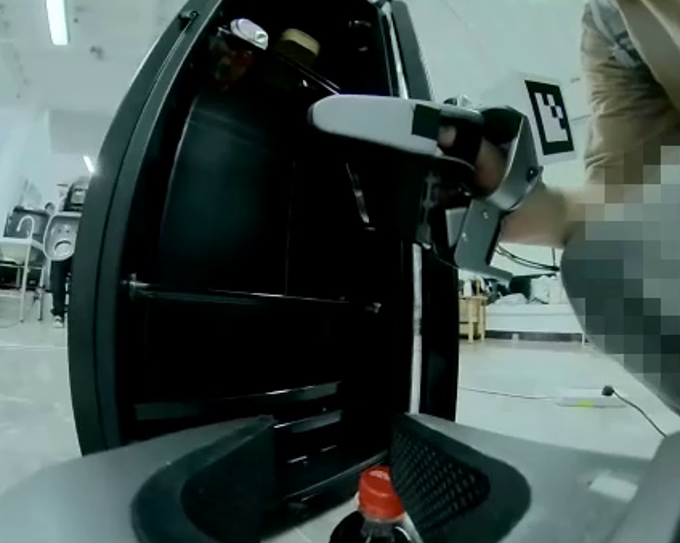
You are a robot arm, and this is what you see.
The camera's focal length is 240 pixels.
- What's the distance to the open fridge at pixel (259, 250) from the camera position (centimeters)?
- 51.7cm
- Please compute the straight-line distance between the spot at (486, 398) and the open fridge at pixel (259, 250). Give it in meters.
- 0.758m
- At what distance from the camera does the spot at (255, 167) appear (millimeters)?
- 528mm
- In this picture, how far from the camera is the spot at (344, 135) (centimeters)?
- 13.1cm
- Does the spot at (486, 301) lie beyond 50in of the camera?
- yes
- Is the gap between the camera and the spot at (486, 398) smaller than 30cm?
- no
